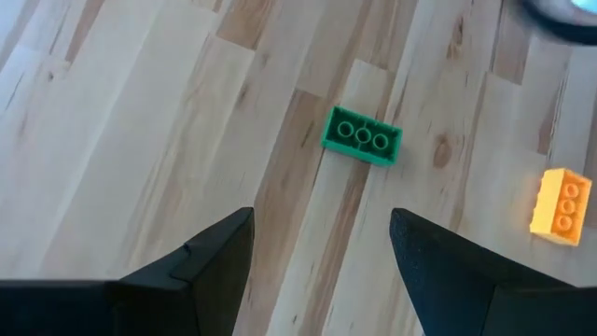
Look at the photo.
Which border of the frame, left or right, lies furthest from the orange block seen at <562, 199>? left
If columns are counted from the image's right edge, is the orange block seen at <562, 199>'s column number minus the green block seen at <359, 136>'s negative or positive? negative
